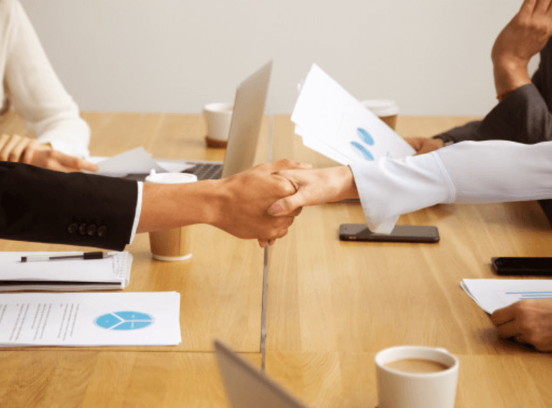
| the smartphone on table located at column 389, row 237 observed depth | 1.8 metres |
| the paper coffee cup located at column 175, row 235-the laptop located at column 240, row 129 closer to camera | the paper coffee cup |
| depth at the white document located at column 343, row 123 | 2.0 metres |
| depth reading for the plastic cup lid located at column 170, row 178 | 1.7 metres |
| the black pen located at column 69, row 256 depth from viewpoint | 1.7 metres |
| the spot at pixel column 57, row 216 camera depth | 1.6 metres |
